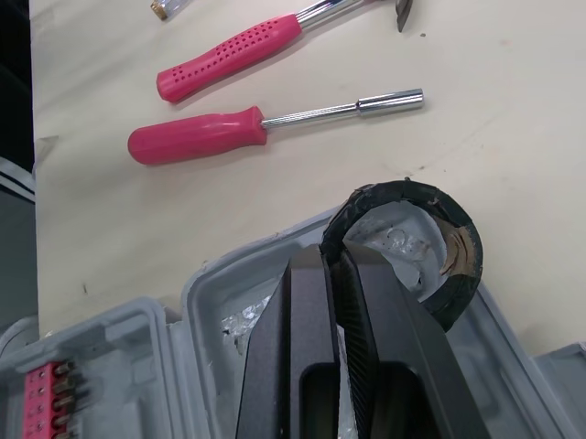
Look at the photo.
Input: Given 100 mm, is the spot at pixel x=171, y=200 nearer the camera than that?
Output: No.
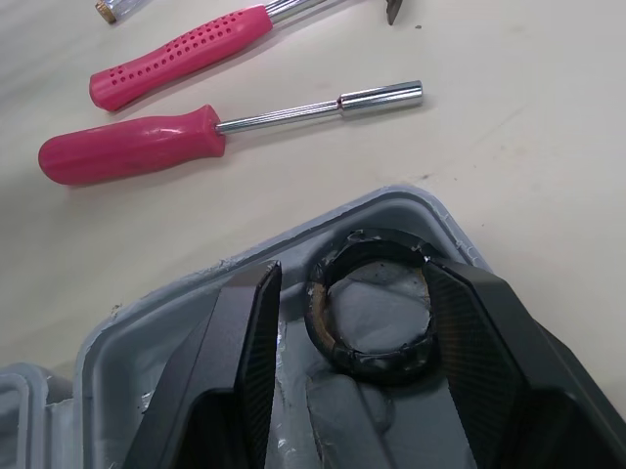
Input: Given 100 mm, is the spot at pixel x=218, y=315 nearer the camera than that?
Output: Yes.
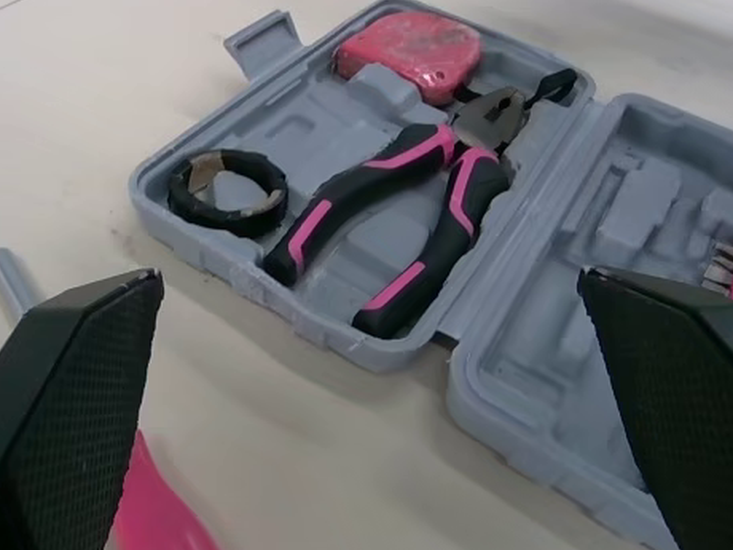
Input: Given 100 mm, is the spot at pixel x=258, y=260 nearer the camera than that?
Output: No.
